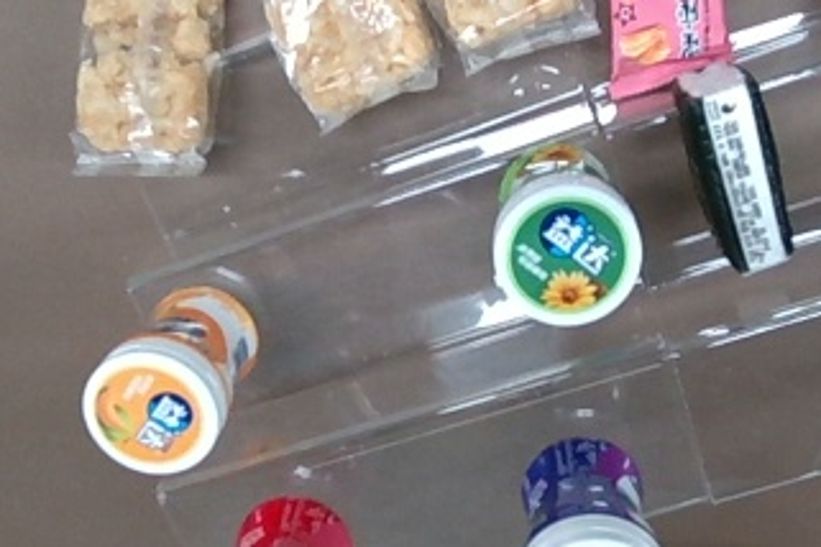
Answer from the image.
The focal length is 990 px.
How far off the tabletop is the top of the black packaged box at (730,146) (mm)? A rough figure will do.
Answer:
141
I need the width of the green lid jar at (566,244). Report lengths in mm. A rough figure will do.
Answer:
53
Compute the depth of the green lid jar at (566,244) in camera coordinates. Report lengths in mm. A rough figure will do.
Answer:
364
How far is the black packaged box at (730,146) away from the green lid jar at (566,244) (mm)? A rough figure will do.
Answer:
75
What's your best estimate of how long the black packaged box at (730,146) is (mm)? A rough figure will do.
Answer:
81
